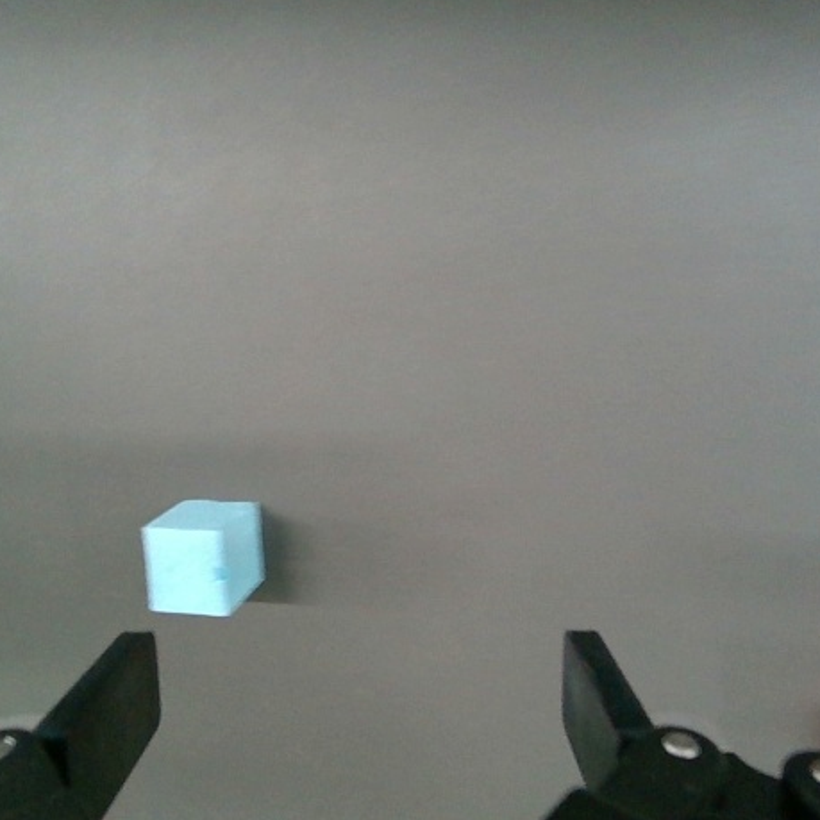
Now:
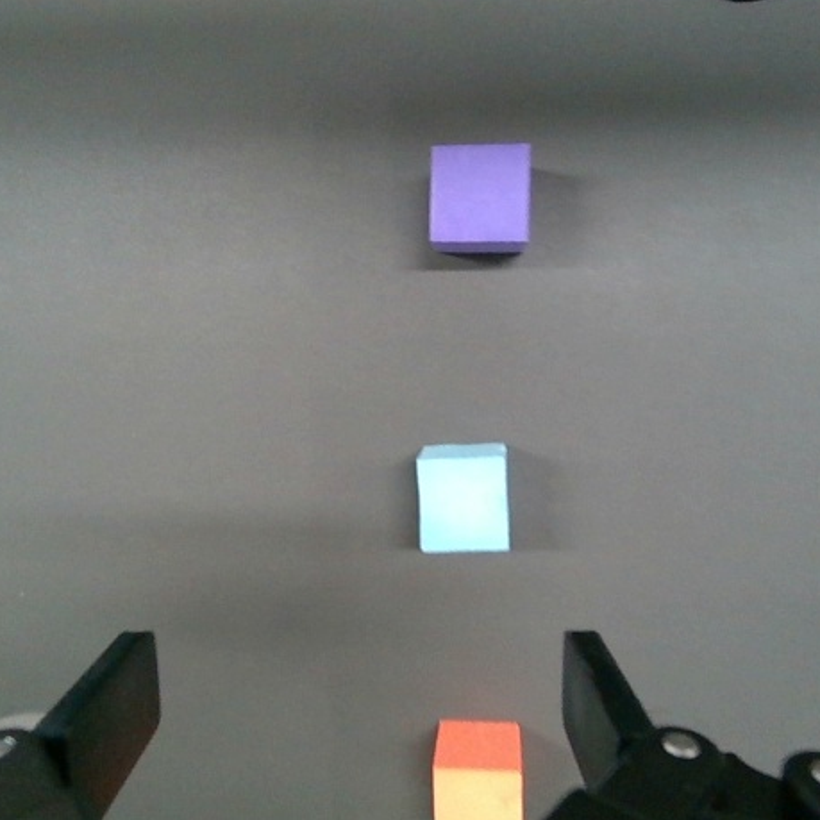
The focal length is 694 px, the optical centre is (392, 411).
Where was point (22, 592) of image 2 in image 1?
[341, 545]
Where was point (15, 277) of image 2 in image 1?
[339, 167]
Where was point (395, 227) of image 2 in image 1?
out of view
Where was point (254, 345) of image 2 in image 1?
[656, 242]
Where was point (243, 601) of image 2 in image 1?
[621, 550]
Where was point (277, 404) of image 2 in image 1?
[682, 315]
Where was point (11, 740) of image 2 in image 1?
on the gripper
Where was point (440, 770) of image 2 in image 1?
out of view
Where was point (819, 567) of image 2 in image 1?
out of view
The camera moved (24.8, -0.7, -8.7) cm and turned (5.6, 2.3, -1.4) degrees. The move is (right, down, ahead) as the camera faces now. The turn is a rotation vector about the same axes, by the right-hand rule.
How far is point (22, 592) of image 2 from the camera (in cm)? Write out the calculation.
In image 1: (341, 545)
Lens distortion: small
Without the rotation = (341, 545) rotated by (-5.6, -2.3, 1.4) degrees = (307, 616)
Disparity in x = 307 - 22 = 285 px
Pixels from centre = 307 - 392 = -85 px
Depth = (focal length * move right - pixels from centre * move ahead) / disparity = (694 * 24.8 - (-85) * (-8.7)) / 285 = (17211.2 - 739.5) / 285 = 16471.7 / 285 = 57.8 cm
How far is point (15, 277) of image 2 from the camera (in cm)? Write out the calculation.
In image 1: (339, 167)
Lens distortion: small
Without the rotation = (339, 167) rotated by (-5.6, -2.3, 1.4) degrees = (318, 239)
Disparity in x = 318 - 15 = 303 px
Pixels from centre = 318 - 392 = -74 px
Depth = (focal length * move right - pixels from centre * move ahead) / disparity = (694 * 24.8 - (-74) * (-8.7)) / 303 = (17211.2 - 643.8) / 303 = 16567.4 / 303 = 54.7 cm
